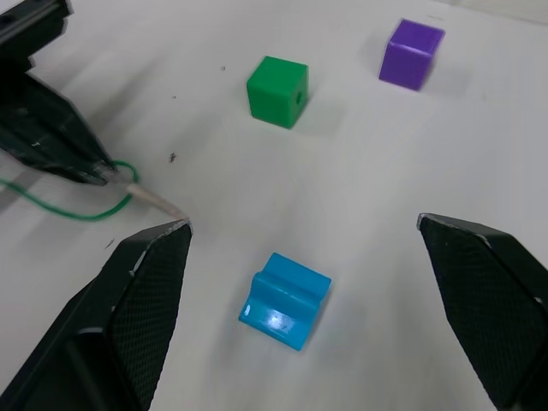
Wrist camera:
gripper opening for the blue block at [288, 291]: 0.031 m
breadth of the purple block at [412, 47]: 0.030 m
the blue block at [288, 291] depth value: 0.144 m
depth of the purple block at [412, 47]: 0.210 m
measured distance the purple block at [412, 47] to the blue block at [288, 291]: 0.172 m
